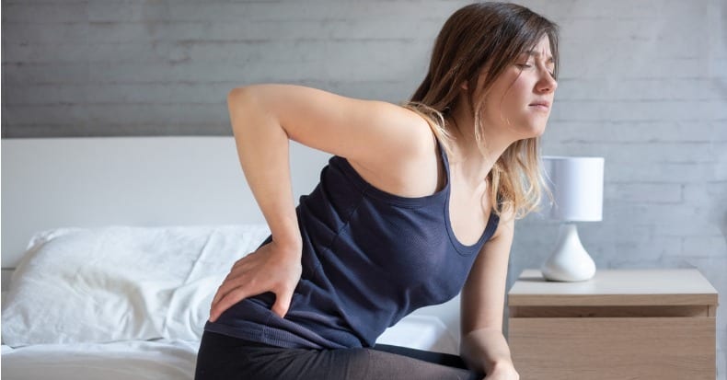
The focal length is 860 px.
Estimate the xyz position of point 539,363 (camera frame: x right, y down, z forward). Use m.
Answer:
(0.51, 0.51, 2.50)

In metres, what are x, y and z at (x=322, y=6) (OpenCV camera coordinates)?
(-0.16, -0.69, 3.25)

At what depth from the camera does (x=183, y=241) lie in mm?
2805

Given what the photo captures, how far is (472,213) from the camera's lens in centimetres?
148

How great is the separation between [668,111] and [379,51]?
1083mm

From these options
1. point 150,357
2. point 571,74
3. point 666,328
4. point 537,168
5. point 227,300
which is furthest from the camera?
point 571,74

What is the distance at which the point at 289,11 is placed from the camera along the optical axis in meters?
3.26

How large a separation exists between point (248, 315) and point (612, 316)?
165cm

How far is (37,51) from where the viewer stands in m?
3.37

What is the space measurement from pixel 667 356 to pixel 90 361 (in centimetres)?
158

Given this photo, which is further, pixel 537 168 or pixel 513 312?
pixel 513 312

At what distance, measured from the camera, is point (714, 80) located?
3.10m

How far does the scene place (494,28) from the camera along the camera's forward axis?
4.59ft

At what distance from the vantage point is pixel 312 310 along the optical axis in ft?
4.26

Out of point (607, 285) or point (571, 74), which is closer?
point (607, 285)

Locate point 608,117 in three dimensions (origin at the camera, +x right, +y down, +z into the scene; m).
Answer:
(0.90, -0.27, 3.16)

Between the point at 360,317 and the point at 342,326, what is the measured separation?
0.03 m

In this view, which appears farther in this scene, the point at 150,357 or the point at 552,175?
the point at 552,175

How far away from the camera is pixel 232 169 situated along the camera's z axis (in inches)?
122

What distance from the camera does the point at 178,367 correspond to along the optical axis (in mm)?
1930

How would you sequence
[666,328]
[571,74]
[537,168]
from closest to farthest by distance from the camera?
[537,168] < [666,328] < [571,74]

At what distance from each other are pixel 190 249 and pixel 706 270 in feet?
6.09

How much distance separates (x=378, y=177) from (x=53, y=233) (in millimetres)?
2025
